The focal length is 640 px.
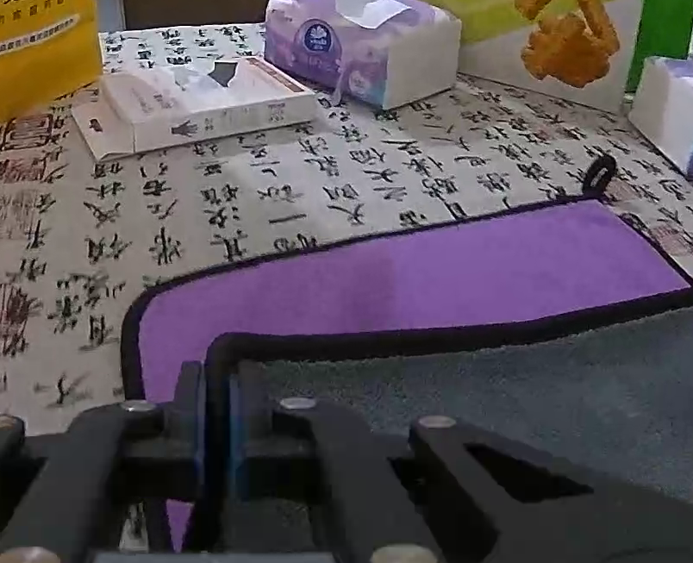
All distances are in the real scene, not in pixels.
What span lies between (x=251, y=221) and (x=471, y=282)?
12.0 centimetres

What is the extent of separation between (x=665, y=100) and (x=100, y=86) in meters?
0.452

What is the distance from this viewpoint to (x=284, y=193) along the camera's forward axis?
365 mm

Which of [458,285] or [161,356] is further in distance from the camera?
[458,285]

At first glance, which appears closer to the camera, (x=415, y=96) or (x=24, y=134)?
(x=24, y=134)

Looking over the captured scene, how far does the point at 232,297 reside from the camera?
0.284 meters

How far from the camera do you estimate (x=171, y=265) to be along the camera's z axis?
30.4cm

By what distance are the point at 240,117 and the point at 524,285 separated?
0.217 m

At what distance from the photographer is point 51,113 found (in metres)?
0.429

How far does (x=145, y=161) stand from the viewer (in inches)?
15.03

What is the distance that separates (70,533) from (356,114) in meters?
0.431

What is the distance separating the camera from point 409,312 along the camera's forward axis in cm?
28.8

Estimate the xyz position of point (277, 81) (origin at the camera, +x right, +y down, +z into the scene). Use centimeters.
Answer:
(-4.7, -14.3, 44.5)

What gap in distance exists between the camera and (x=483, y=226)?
0.349m

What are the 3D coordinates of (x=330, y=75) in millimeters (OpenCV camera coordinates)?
(-9, -158, 482)

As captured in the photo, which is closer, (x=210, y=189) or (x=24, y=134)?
(x=210, y=189)

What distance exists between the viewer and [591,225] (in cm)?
35.9

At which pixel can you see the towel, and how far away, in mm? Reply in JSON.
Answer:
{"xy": [403, 282], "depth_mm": 303}
